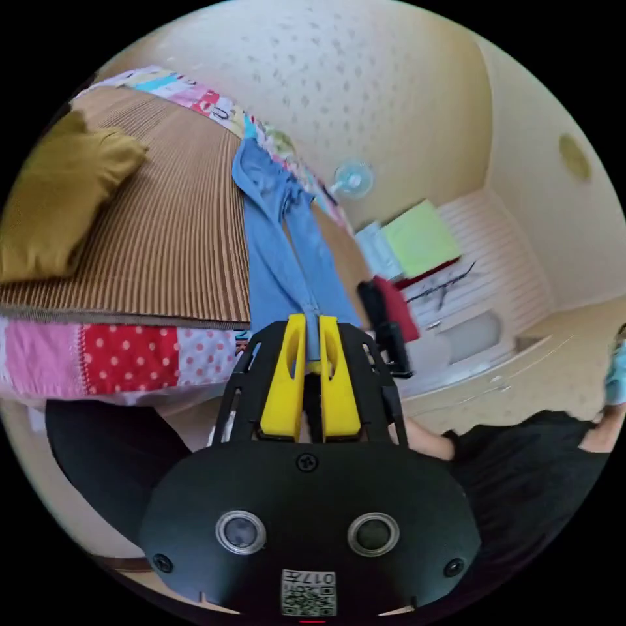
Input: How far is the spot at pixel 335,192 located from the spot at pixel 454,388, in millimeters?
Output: Roughly 2058 mm.
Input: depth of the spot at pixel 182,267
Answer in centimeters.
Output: It's about 21.0 cm away.
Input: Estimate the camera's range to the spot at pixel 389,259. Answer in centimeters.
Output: 208.6 cm from the camera.
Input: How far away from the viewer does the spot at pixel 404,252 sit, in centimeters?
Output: About 209.6 cm from the camera.
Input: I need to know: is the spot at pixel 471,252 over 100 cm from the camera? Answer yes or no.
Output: Yes
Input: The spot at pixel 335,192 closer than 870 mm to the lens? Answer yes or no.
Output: No
